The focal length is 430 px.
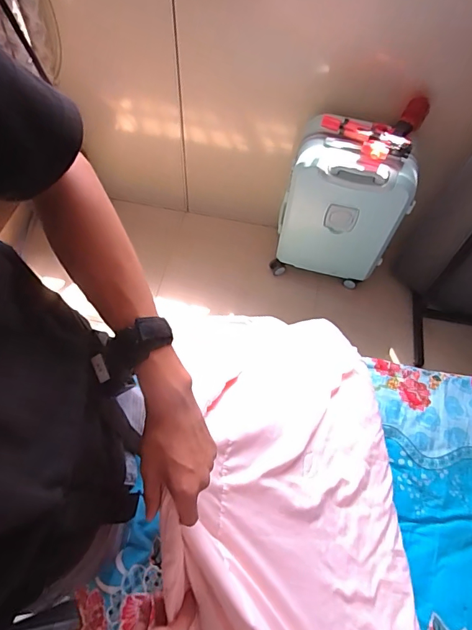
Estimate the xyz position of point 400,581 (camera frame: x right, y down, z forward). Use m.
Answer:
(0.294, 0.478, 0.771)

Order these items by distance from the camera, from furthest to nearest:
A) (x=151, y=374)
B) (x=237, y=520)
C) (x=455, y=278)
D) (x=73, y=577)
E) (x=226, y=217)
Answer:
(x=226, y=217), (x=455, y=278), (x=237, y=520), (x=73, y=577), (x=151, y=374)

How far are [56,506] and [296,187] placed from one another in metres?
1.105

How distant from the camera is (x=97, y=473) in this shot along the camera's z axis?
0.417 metres

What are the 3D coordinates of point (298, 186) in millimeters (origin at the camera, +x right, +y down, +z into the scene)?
(181, -374, 1251)

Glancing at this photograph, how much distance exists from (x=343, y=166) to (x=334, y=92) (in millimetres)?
625

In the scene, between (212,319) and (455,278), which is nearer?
(212,319)

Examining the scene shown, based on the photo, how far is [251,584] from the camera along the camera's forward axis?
0.538 meters

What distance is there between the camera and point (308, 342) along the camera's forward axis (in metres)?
0.982

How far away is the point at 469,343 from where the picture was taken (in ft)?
4.920

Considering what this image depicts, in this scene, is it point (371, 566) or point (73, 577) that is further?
point (371, 566)

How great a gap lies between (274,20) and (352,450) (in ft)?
4.748

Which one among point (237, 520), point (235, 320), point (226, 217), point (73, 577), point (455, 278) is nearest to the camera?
point (73, 577)

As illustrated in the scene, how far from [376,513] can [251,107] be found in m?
1.761

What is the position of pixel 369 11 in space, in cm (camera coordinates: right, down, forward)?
(38.3, -87.2, 123.8)

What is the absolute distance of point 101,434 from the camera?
0.431 meters

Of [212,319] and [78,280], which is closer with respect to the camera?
[78,280]

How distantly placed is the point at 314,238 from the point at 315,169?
0.269 m

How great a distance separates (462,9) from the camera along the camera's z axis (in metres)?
1.028

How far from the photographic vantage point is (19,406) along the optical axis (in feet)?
1.052

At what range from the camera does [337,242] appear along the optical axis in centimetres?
137.2

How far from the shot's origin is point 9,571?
316mm

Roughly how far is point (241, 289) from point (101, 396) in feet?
4.277
